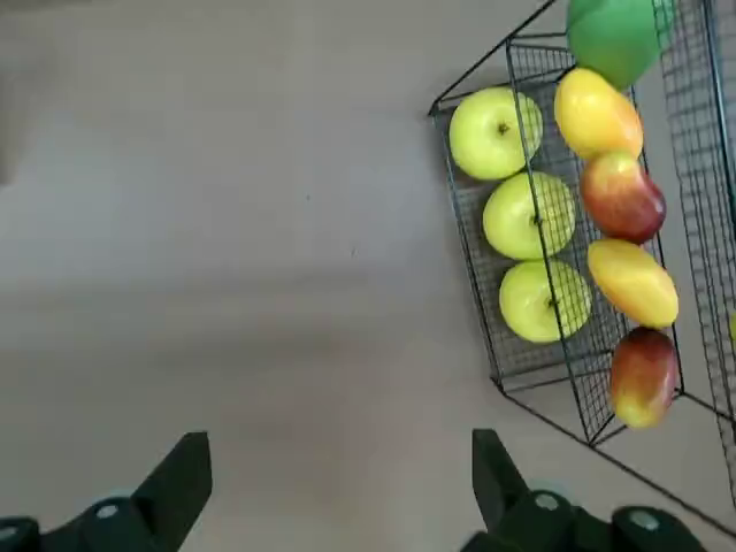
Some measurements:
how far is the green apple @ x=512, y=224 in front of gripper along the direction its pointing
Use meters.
That'd be 0.390 meters.
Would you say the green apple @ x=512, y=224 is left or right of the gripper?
That's right.
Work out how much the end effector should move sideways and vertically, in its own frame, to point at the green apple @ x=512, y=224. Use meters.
It's 0.178 meters right and 0.074 meters up in the gripper's frame.
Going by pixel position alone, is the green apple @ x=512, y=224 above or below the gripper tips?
In the camera image, the green apple @ x=512, y=224 is above the gripper tips.
